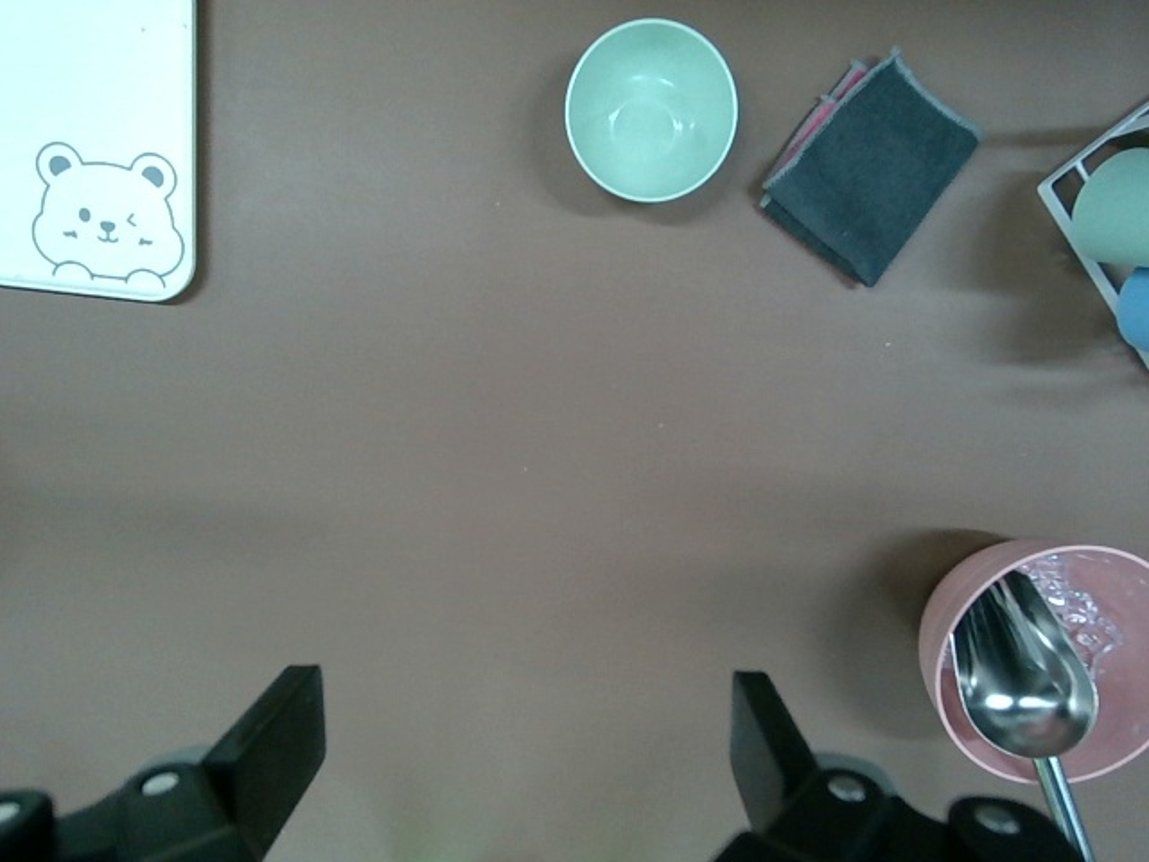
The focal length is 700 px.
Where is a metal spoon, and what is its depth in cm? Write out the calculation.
Pixel: (1027, 690)
Edges: (1002, 748), (1093, 688)
Size in pixels = √((1093 − 1002)² + (748 − 688)²) = 109 px
Real size ≈ 8.2 cm
Depth = focal length × real size / size in pixels = 700 × 8.2 / 109 = 52.7 cm
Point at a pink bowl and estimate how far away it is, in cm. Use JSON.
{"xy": [1115, 575], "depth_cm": 53.8}
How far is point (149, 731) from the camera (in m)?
0.611
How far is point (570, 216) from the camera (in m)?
0.537
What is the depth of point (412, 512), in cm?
57.8
